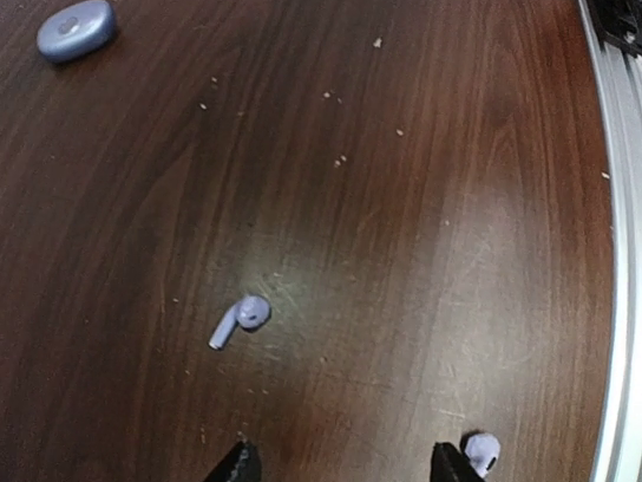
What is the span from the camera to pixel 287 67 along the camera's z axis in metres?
0.24

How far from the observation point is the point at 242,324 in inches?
7.07

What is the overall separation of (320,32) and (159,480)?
0.29m

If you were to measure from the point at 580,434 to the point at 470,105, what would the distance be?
0.21 m

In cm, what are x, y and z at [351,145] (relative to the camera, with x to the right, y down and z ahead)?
(1.7, -5.4, 22.1)

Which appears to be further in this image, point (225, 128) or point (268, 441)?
point (225, 128)

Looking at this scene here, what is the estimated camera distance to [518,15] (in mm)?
275

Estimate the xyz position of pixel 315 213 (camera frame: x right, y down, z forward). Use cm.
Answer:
(-0.3, -1.4, 20.6)

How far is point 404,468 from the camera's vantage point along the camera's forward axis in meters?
0.17

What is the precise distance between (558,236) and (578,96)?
0.13 meters

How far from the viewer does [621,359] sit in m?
0.18

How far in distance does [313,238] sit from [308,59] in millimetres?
123

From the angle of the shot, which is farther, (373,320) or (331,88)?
(331,88)

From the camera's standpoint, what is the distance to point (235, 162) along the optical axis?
0.705 feet

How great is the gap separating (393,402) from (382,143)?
140 millimetres

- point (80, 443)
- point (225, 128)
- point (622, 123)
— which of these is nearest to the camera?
point (80, 443)

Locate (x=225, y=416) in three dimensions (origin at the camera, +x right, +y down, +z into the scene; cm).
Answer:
(-4.6, 8.2, 17.2)

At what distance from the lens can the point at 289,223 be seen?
8.04 inches

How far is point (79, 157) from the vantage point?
0.700ft

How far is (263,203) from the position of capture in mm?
207

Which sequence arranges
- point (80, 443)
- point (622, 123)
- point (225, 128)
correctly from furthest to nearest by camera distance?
point (622, 123), point (225, 128), point (80, 443)

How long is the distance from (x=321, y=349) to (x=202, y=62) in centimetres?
19.5
